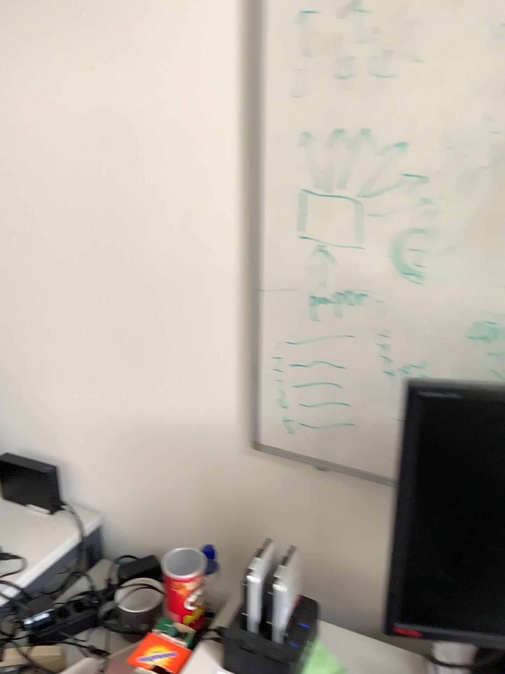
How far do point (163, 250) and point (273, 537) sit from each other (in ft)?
2.10

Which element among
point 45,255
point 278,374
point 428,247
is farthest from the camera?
point 45,255

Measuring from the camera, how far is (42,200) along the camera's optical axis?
4.03ft

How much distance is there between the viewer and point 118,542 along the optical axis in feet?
4.68

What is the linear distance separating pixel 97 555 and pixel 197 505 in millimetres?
412

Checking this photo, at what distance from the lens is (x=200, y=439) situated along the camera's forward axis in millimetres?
1201

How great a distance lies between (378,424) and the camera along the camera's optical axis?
0.98 metres

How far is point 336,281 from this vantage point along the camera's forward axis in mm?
945

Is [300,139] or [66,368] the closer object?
[300,139]

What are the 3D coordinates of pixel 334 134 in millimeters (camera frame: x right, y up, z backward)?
(130, 307, -878)

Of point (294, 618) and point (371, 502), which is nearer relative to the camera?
point (294, 618)

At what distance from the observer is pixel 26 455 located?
59.2 inches

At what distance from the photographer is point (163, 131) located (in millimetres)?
1037

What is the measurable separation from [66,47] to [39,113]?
15 centimetres

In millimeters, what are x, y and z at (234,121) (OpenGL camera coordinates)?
(-30, 361, -967)

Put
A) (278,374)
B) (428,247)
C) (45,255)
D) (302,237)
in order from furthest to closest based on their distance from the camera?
(45,255)
(278,374)
(302,237)
(428,247)

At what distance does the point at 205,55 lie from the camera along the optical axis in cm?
96

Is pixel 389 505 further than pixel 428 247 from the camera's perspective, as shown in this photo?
Yes

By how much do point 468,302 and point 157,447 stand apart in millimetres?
749

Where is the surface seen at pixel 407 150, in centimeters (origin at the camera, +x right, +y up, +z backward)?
(23, 27, -83)

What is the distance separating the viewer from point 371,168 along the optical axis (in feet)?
2.84

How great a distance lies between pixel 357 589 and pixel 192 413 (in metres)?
0.48

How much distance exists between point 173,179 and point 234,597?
846mm
